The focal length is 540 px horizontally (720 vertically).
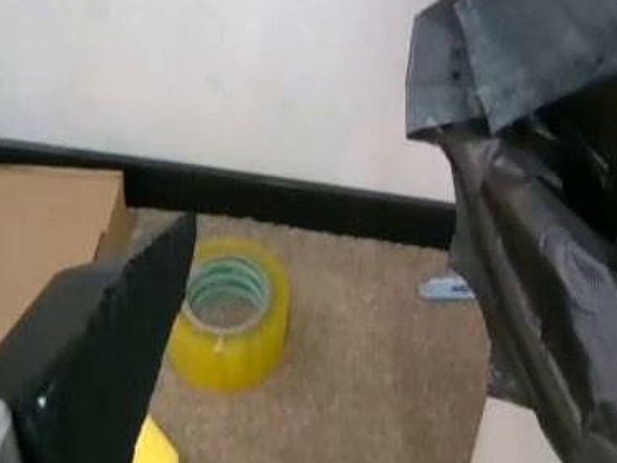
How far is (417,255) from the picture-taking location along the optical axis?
65.1cm

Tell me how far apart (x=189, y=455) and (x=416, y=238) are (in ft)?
1.07

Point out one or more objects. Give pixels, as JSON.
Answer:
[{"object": "garbage bag", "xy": [579, 149]}]

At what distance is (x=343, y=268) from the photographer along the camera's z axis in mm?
626

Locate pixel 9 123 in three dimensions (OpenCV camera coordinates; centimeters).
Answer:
(-33.1, -9.0, 63.1)

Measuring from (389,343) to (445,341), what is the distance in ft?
0.21

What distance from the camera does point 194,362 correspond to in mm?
509

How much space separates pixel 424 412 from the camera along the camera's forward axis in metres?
0.52

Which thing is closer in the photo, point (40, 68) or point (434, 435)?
point (434, 435)

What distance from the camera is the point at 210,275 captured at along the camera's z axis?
1.842 feet

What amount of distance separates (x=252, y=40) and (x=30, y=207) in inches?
9.93

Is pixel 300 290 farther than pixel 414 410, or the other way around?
pixel 300 290

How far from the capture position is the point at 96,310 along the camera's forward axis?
0.09 metres

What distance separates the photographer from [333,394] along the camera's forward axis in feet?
1.72

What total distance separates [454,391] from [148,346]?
48.4 cm

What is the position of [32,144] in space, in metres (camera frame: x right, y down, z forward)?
(-0.311, -0.073, 0.641)

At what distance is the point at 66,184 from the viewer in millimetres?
585
